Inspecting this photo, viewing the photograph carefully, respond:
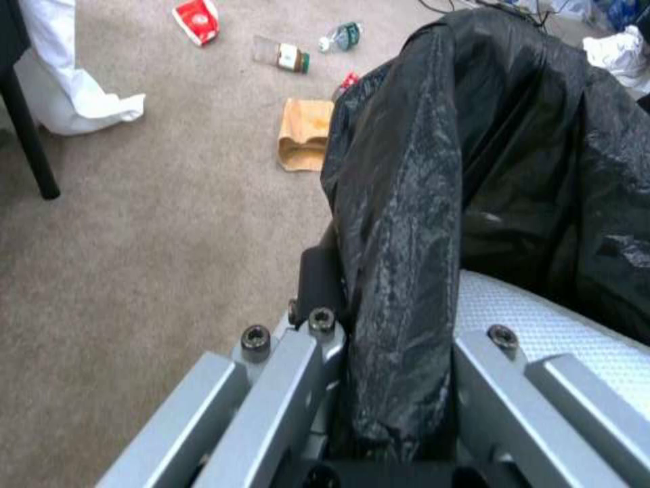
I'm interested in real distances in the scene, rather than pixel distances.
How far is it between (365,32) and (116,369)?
3.924 feet

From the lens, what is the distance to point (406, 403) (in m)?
0.081

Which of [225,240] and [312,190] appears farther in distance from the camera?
[312,190]

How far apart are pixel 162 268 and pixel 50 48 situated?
0.947 feet

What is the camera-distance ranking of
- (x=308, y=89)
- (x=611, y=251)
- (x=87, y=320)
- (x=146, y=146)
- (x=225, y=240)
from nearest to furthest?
(x=611, y=251), (x=87, y=320), (x=225, y=240), (x=146, y=146), (x=308, y=89)

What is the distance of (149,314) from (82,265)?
0.131 metres

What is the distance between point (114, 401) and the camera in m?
0.438

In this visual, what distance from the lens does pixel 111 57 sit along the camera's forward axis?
82.5 centimetres

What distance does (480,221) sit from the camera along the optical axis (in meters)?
0.198

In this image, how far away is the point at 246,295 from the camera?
56.1 centimetres

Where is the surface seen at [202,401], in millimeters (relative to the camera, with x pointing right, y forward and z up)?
(-27, 73, -26)

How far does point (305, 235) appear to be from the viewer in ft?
2.162

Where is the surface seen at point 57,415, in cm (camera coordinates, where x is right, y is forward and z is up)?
(-34.1, 41.6, -16.4)

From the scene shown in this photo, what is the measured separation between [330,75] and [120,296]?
768 millimetres

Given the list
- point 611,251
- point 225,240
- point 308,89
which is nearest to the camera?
point 611,251

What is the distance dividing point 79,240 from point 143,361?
0.689 feet

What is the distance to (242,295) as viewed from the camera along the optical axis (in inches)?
22.00

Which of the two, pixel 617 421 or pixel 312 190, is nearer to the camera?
pixel 617 421

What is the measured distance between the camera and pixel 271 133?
809mm

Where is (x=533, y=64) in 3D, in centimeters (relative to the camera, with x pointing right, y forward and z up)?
(9.5, 14.9, 6.2)

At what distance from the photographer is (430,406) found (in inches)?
3.20

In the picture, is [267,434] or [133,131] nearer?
[267,434]

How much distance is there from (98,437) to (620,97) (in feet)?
1.820
